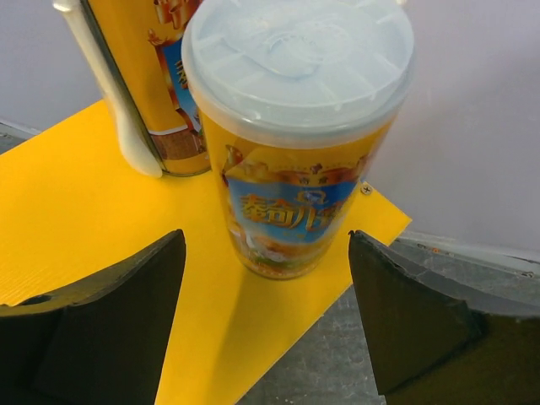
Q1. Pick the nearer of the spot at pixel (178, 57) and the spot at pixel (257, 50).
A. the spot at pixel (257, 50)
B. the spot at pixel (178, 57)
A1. A.

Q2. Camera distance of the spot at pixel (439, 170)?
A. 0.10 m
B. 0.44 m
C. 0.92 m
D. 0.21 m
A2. B.

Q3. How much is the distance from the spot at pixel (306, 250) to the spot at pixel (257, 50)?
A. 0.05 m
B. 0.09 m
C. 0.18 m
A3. B.

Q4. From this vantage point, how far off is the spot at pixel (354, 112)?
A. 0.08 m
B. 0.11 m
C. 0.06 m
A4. A.

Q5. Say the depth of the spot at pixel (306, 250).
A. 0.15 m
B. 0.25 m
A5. A.

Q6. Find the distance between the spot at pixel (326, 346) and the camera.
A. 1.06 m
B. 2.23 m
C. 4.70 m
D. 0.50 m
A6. D.

